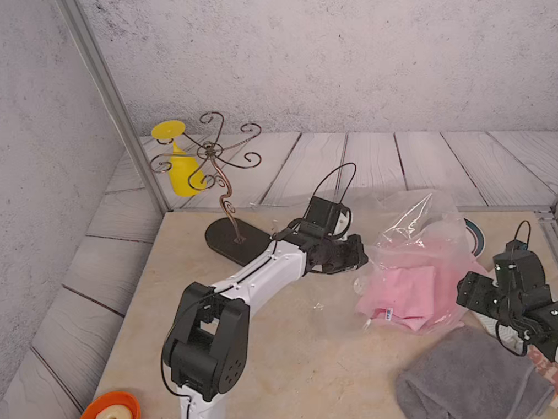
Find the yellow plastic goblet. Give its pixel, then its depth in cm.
(184, 170), 98.1 cm
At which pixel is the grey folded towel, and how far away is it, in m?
(469, 393), 0.834 m
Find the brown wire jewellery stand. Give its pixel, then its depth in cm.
(211, 150), 92.0 cm
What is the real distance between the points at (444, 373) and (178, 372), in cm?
52.6
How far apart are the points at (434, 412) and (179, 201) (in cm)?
92.4
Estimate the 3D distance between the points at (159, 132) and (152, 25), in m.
0.22
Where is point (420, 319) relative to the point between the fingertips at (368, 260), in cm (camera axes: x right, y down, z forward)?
10.8, 12.6, -4.3
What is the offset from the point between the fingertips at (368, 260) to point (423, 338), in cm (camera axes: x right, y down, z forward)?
12.9, 18.0, 1.9
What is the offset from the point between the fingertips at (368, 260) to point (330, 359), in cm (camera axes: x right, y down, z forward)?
-8.6, 22.3, -0.8
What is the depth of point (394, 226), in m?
0.98
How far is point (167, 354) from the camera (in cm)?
54.7
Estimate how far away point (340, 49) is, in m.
0.92
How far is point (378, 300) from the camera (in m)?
1.01
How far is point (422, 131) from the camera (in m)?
1.08
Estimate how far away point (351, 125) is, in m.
1.07
